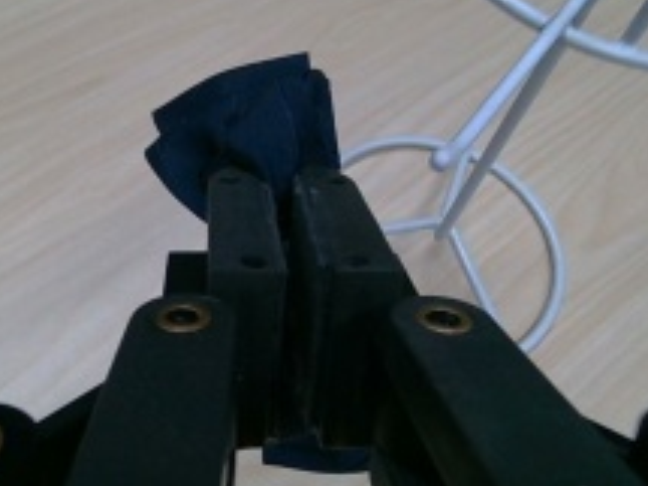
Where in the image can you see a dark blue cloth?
<251, 131>
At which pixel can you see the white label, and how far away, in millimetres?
No white label in this image
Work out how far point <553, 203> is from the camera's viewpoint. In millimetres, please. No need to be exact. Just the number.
385
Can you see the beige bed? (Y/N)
N
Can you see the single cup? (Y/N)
N
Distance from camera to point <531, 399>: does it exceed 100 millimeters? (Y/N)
N
